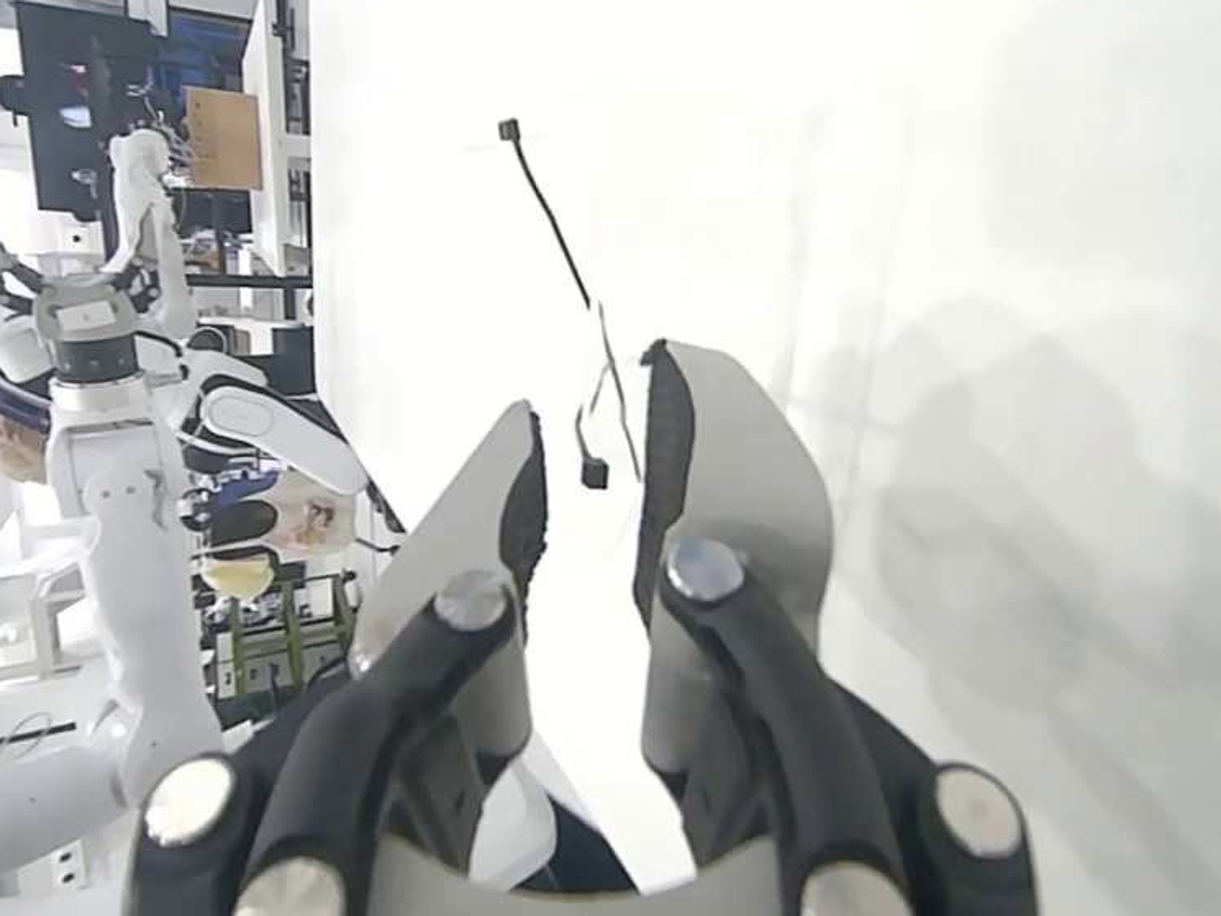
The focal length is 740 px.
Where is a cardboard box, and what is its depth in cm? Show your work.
Location: (220, 117)
Edges: (221, 90), (226, 187)
Size in the image = sqrt((226 - 221)^2 + (187 - 90)^2) = 97 px
Physical size ≈ 22.8 cm
Depth = focal length * physical size / size in the image = 740 * 22.8 / 97 = 173.9 cm
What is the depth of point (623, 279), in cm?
22.0
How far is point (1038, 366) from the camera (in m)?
0.103
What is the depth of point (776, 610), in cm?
8.1
